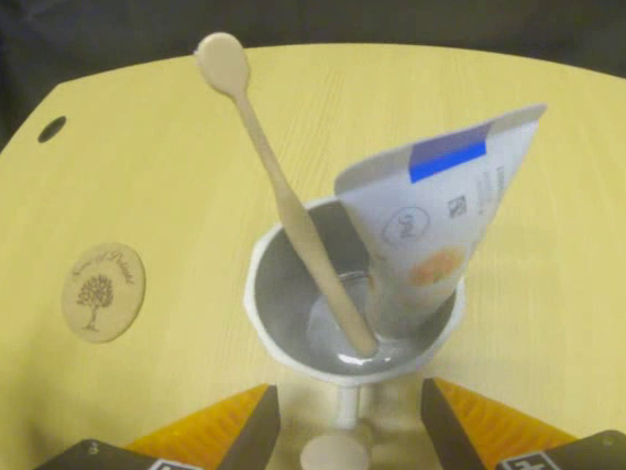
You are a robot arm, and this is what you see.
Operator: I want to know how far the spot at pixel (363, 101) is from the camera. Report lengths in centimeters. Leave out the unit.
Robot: 30.8
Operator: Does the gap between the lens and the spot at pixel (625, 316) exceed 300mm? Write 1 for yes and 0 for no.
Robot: 0
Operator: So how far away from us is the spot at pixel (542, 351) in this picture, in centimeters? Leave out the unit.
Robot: 17.3
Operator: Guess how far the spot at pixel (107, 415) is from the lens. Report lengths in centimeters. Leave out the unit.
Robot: 19.1
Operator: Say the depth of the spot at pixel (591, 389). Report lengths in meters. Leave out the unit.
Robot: 0.150
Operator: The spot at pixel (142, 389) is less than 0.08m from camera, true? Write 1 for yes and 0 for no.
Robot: 0
